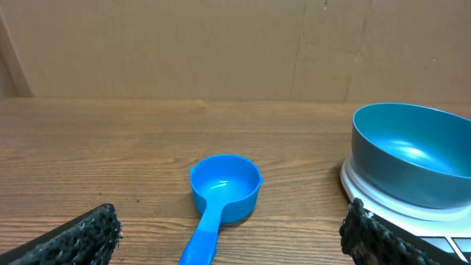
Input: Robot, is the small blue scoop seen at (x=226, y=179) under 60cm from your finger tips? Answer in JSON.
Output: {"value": true}
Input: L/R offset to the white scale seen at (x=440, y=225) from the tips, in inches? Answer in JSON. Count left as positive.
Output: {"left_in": -9.0}
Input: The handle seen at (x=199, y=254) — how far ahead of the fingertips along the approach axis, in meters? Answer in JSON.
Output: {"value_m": 0.067}
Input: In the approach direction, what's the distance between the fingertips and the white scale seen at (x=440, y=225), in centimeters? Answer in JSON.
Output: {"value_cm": 12.3}
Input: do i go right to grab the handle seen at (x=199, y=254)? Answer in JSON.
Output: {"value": false}
